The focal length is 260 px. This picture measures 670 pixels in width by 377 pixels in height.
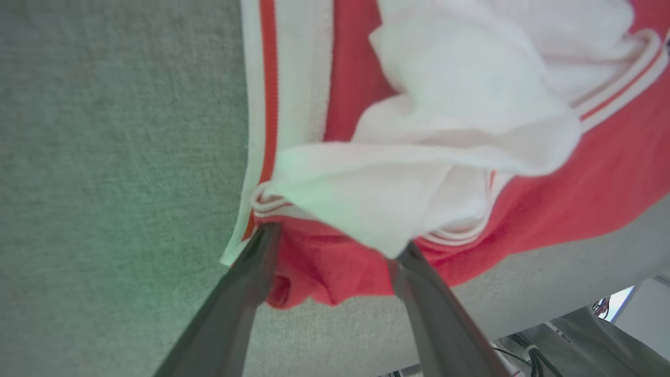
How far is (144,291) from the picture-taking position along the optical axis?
90 mm

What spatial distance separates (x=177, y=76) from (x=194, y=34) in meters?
0.011

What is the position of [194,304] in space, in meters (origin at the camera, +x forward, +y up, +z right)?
(0.099, -0.048, -0.054)

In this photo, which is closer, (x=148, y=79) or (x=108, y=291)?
(x=148, y=79)

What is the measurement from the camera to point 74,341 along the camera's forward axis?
0.305 ft

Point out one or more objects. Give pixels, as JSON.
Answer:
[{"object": "bunched white sleeve", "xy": [445, 104]}]

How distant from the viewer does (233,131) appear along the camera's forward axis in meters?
0.074

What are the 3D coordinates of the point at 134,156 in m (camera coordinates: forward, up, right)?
(0.069, 0.007, -0.055)

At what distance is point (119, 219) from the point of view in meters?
0.076

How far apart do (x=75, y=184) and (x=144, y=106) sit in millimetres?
31

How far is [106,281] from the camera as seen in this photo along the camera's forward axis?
0.276ft

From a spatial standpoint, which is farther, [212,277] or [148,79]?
[212,277]

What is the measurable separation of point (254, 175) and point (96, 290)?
70mm

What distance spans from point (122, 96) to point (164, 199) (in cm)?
3.1

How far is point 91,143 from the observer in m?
0.065

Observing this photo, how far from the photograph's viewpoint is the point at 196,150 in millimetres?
73

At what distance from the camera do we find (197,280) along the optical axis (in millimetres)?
94
